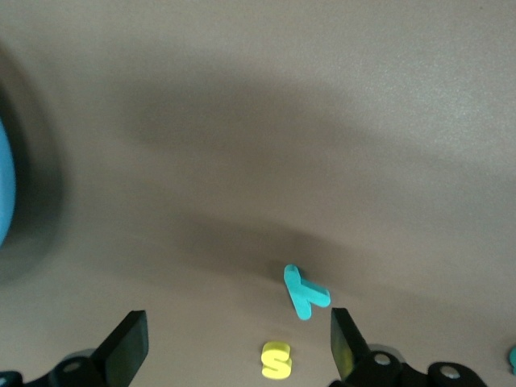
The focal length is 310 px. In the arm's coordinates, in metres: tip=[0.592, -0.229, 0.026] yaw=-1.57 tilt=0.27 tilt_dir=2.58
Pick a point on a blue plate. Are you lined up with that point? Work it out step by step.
Blue plate: at (8, 181)
Spot straight below the gripper: (252, 278)
Gap right in the picture ≈ -0.135 m
Gap up in the picture ≈ 0.067 m
Picture right, in the arm's axes = (cos(yaw), sin(yaw)) = (cos(-1.57), sin(-1.57)) = (0.001, -1.000)
Picture up, in the arm's axes = (-sin(yaw), cos(yaw)) = (1.000, 0.001)
Move = gap right · picture right + gap up · picture up = -0.135 · (0.001, -1.000) + 0.067 · (1.000, 0.001) = (0.067, 0.135) m
Goal = tip + move = (0.592, -0.229) + (0.067, 0.135) = (0.659, -0.094) m
Distance to move = √(0.067² + 0.135²) = 0.151 m
Lined up (within 0.02 m)? 0.151 ≥ 0.02, so no
